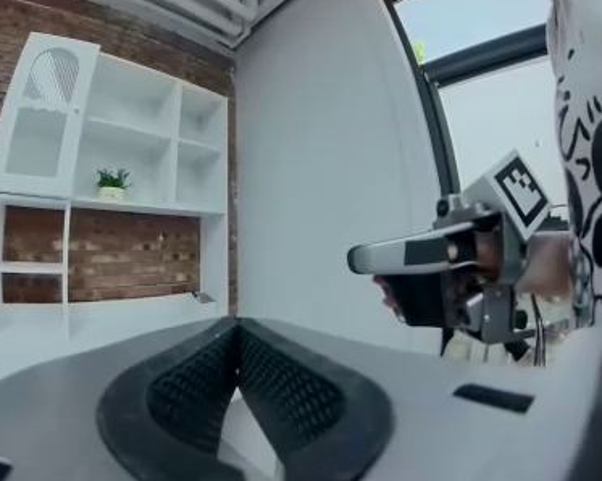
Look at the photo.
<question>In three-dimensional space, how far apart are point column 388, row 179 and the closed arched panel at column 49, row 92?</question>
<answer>Around 54.7 in, point to point.</answer>
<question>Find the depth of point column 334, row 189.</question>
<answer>Around 45.9 in.</answer>
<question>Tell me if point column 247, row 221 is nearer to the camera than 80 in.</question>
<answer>yes</answer>
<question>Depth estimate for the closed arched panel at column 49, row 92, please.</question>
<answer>18.1 in.</answer>
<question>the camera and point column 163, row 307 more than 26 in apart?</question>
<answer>yes</answer>
